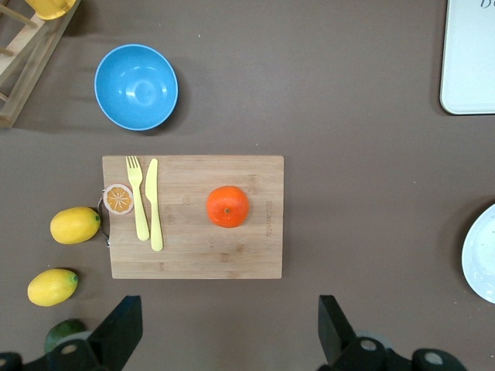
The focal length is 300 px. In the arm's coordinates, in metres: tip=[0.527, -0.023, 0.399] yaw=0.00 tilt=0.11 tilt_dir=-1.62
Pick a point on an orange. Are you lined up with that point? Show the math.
Orange: pixel (227, 204)
Spot straight below the gripper: (245, 181)
Offset right in the image: about -0.029 m
Offset up in the image: about -0.029 m
Image right, in the arm's axes = (cos(yaw), sin(yaw)) = (cos(0.00), sin(0.00)) = (1.000, 0.000)
Image up, in the arm's axes = (-sin(yaw), cos(yaw)) = (0.000, 1.000)
Move = offset right * image right + offset up * image up = -0.029 * (1.000, 0.000) + (-0.029) * (0.000, 1.000) = (-0.029, -0.029) m
New position = tip + move = (0.527, -0.023) + (-0.029, -0.029) = (0.498, -0.052) m
Distance to move = sqrt((-0.029)^2 + (-0.029)^2) = 0.041 m
Lined up (within 0.02 m)? 0.041 >= 0.02, so no
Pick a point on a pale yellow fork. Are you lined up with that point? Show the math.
Pale yellow fork: pixel (134, 174)
Spot straight below the gripper: (245, 181)
Offset right in the image: about -0.198 m
Offset up in the image: about 0.018 m
Image right, in the arm's axes = (cos(yaw), sin(yaw)) = (cos(0.00), sin(0.00)) = (1.000, 0.000)
Image up, in the arm's axes = (-sin(yaw), cos(yaw)) = (0.000, 1.000)
Move = offset right * image right + offset up * image up = -0.198 * (1.000, 0.000) + 0.018 * (0.000, 1.000) = (-0.198, 0.018) m
New position = tip + move = (0.527, -0.023) + (-0.198, 0.018) = (0.329, -0.005) m
Distance to move = sqrt((-0.198)^2 + 0.018^2) = 0.199 m
Lined up (within 0.02 m)? 0.199 >= 0.02, so no
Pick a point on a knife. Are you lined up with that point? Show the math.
Knife: pixel (151, 175)
Spot straight below the gripper: (245, 181)
Offset right in the image: about -0.169 m
Offset up in the image: about 0.014 m
Image right, in the arm's axes = (cos(yaw), sin(yaw)) = (cos(0.00), sin(0.00)) = (1.000, 0.000)
Image up, in the arm's axes = (-sin(yaw), cos(yaw)) = (0.000, 1.000)
Move = offset right * image right + offset up * image up = -0.169 * (1.000, 0.000) + 0.014 * (0.000, 1.000) = (-0.169, 0.014) m
New position = tip + move = (0.527, -0.023) + (-0.169, 0.014) = (0.358, -0.009) m
Distance to move = sqrt((-0.169)^2 + 0.014^2) = 0.170 m
Lined up (within 0.02 m)? 0.170 >= 0.02, so no
